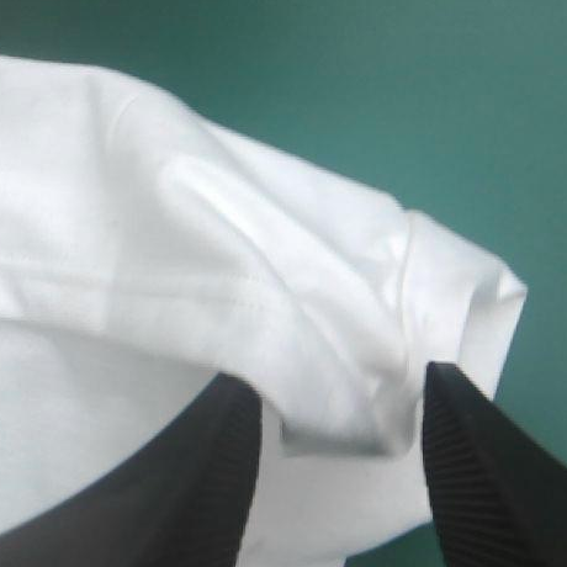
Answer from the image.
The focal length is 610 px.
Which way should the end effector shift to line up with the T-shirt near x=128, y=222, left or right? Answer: left
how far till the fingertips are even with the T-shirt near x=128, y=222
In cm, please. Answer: 6.4
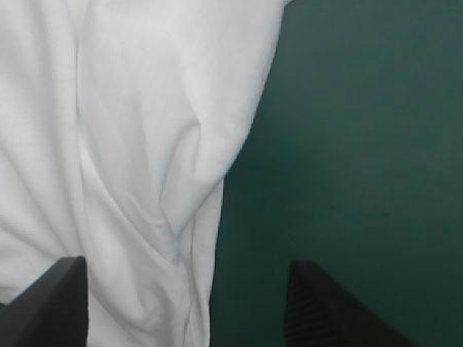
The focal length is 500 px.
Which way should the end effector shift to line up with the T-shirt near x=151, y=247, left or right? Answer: left
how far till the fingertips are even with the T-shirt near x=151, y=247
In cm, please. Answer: 8.3
